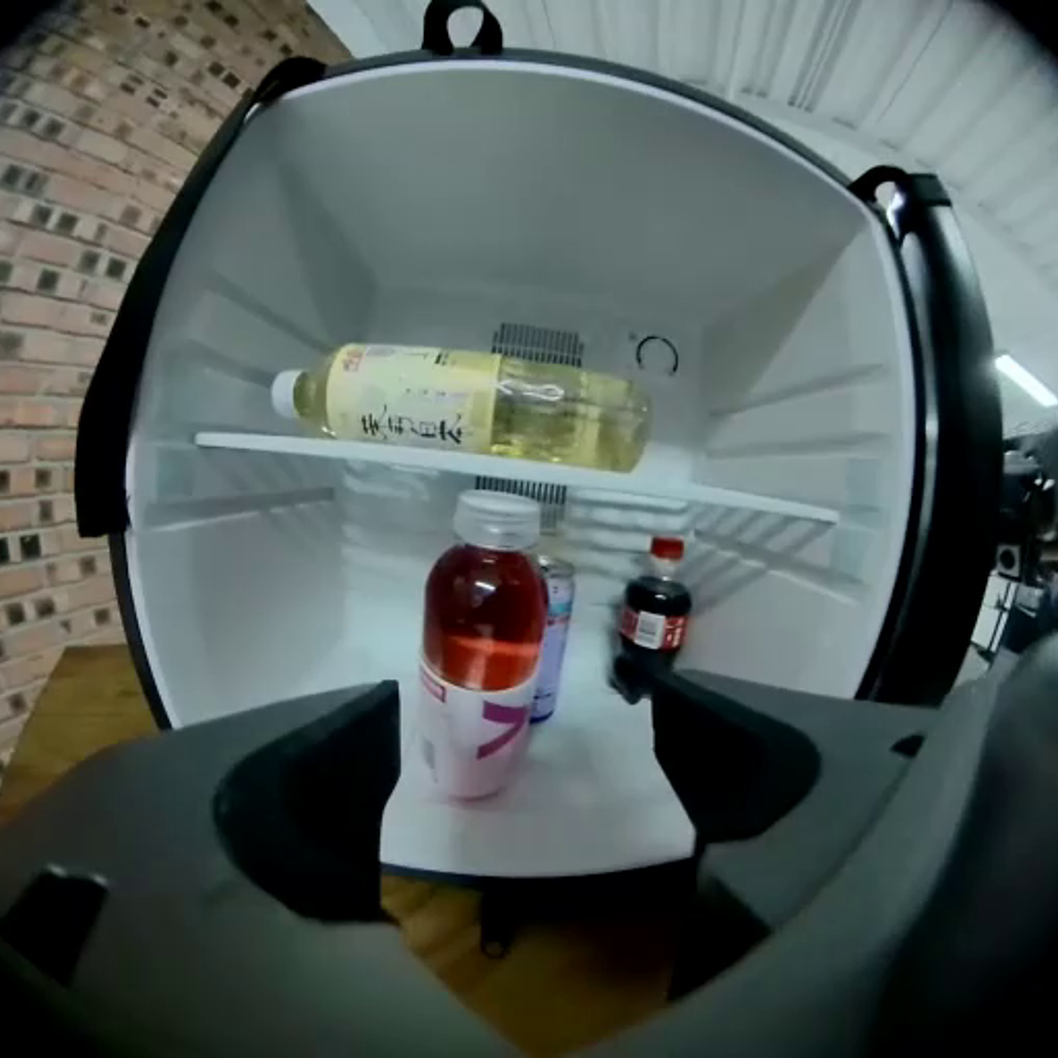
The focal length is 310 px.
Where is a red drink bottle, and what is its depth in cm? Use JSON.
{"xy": [480, 672], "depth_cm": 13.9}
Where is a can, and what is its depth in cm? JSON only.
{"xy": [556, 639], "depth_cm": 23.4}
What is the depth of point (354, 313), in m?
0.239
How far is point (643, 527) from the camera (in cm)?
31.4
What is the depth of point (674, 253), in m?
0.180
